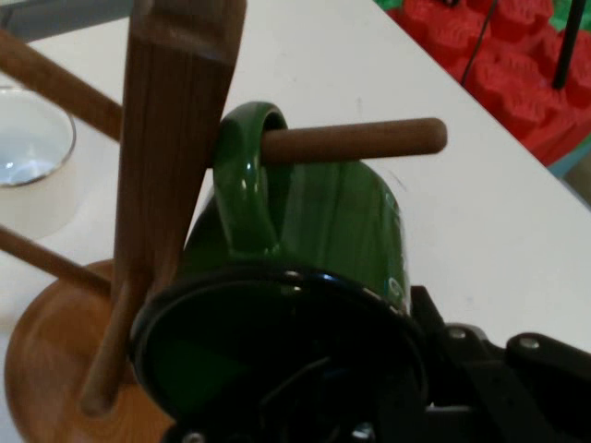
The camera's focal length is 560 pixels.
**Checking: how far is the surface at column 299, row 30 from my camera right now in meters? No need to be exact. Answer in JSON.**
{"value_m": 0.63}

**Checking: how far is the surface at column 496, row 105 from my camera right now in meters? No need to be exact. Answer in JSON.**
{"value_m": 0.74}

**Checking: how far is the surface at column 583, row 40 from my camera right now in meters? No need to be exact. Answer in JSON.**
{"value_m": 0.87}

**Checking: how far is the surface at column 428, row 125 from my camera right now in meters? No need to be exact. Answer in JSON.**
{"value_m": 0.14}

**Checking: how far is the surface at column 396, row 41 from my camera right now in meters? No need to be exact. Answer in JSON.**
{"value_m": 0.66}

